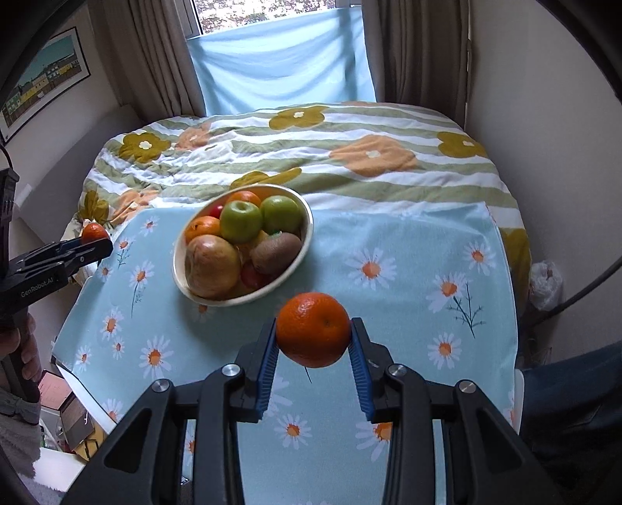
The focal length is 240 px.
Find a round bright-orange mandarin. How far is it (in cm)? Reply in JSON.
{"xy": [313, 330], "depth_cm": 10.1}
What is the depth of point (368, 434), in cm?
18.0
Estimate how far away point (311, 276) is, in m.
0.287
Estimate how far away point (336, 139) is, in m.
0.804
